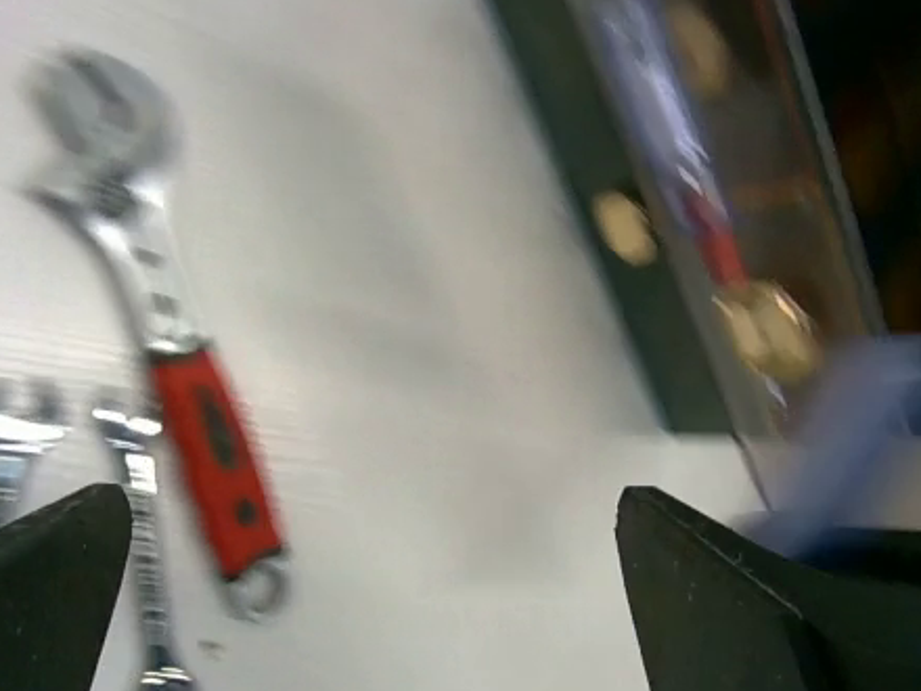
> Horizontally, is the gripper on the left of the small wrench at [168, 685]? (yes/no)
No.
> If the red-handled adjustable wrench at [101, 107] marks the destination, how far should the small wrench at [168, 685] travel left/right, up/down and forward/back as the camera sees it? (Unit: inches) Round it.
Left 1 in / up 9 in / back 1 in.
